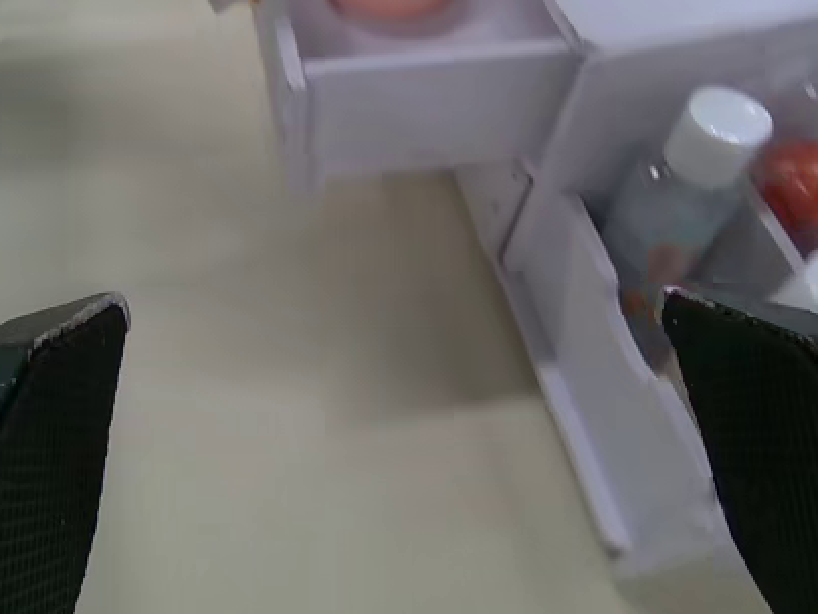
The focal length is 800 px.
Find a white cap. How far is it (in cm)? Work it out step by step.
Location: (722, 130)
Endpoints: (693, 182), (743, 95)
Span in the image = sqrt((743 - 693)^2 + (182 - 95)^2) = 100 px
Physical span ≈ 2.8 cm
Distance from the camera = focal length * physical span / span in the image = 800 * 2.8 / 100 = 22.4 cm
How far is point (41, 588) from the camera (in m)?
0.072
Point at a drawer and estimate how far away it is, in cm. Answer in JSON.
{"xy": [461, 87], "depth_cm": 23.1}
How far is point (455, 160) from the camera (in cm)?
25.7
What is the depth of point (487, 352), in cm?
30.2
